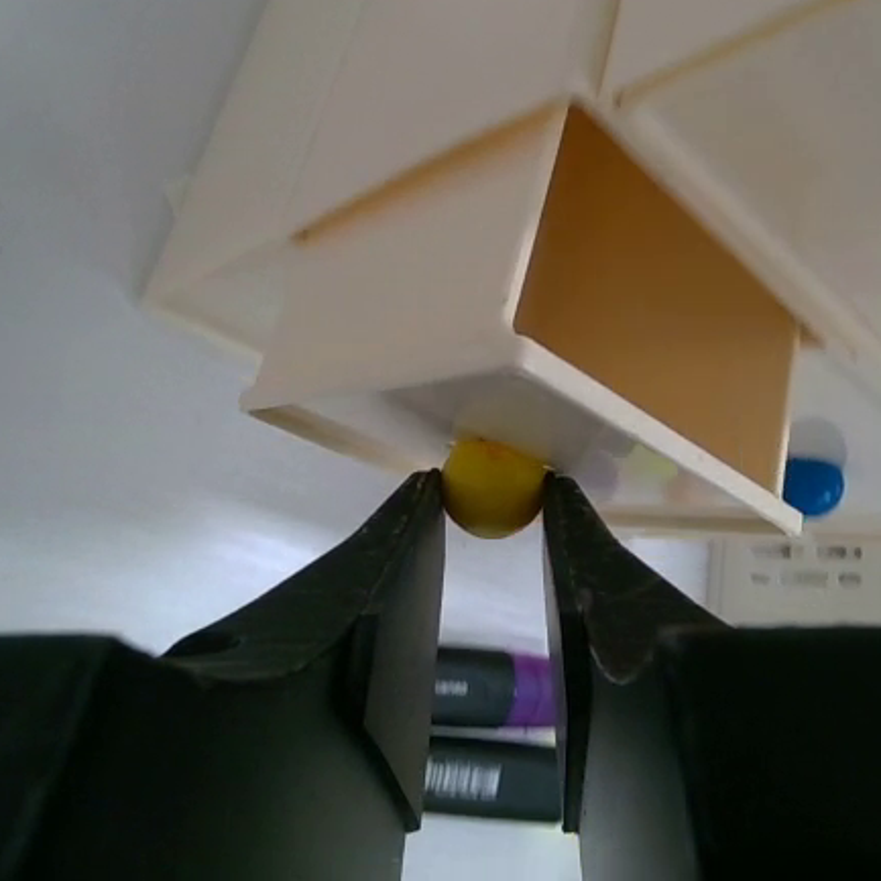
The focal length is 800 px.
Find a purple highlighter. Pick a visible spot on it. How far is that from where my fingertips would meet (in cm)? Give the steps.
Where the fingertips would meet: at (489, 490), depth ≈ 14.9 cm
Purple highlighter: at (485, 688), depth ≈ 26.6 cm
Ahead = object depth - fingertip depth = 26.6 - 14.9 = 11.7 cm
Right of the fingertips ≈ -0.6 cm
Down from the fingertips ≈ 7.9 cm
Total distance = √(ahead² + right² + down²) = √(11.7² + (-0.6)² + 7.9²) = 14.1 cm
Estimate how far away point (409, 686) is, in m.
0.11
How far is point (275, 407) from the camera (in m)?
0.14
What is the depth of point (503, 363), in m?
0.10
